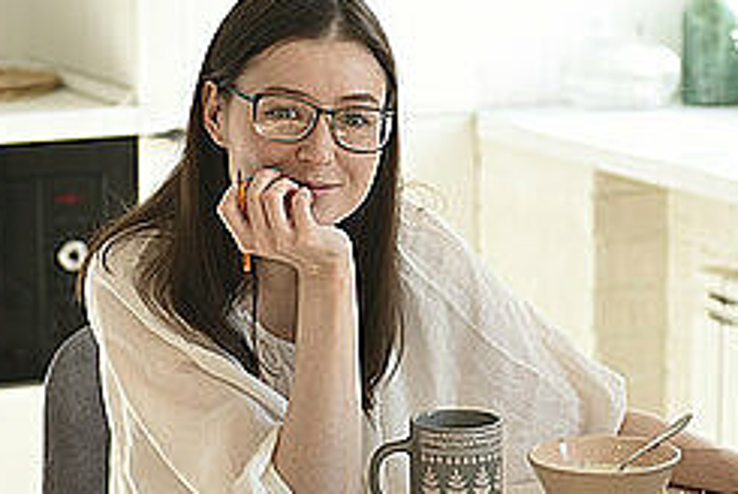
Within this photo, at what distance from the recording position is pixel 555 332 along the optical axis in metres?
2.56

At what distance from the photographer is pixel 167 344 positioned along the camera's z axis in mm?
2252

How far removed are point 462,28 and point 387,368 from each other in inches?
77.5

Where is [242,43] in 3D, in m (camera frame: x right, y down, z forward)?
(-0.12, -0.20, 2.34)

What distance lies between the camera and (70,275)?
415cm

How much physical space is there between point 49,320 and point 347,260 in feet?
6.44

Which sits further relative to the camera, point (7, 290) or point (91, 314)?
point (7, 290)

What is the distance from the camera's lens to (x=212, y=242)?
239 cm

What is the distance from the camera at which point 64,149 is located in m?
4.08

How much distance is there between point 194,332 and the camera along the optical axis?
90.5 inches

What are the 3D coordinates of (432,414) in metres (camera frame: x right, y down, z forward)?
(0.06, 0.15, 2.22)

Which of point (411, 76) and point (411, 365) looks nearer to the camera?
point (411, 365)

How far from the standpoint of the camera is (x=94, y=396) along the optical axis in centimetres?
245

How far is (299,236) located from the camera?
7.32 ft

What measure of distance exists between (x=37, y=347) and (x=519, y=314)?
1757 millimetres

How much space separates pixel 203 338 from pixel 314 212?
0.52ft

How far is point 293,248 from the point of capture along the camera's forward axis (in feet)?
7.33

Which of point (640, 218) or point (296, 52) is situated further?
point (640, 218)

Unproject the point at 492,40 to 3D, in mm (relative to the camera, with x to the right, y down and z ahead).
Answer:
(224, -374, 4381)

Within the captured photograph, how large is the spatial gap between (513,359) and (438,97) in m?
1.91

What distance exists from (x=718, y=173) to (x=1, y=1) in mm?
1618
